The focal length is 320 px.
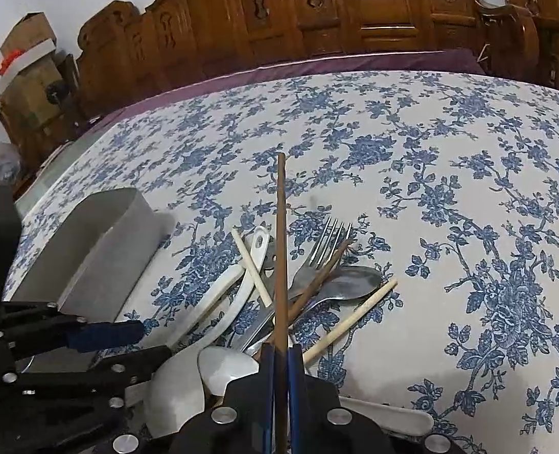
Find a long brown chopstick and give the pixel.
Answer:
(281, 249)

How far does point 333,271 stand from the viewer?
0.21 metres

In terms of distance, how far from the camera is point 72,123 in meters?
1.57

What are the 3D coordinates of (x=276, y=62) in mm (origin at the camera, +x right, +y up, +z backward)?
(-12, 673, -1152)

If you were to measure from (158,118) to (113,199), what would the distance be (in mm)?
399

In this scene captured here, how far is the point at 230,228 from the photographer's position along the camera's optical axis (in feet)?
0.93

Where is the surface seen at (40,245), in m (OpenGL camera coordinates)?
(-0.404, -0.013, -0.420)

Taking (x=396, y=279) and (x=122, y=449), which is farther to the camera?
(x=396, y=279)

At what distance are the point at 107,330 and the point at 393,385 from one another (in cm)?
18.2

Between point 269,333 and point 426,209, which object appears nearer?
point 269,333

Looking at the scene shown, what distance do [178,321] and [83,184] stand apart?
1.519ft

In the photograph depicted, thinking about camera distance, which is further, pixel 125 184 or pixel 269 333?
pixel 125 184

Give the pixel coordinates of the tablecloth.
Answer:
(513, 264)

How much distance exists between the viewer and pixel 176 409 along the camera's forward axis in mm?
153

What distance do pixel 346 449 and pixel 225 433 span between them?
3.1 cm

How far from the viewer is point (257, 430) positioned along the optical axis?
0.227ft

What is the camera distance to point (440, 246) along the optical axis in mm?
205

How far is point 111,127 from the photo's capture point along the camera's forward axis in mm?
774

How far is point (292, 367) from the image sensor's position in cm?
9.9
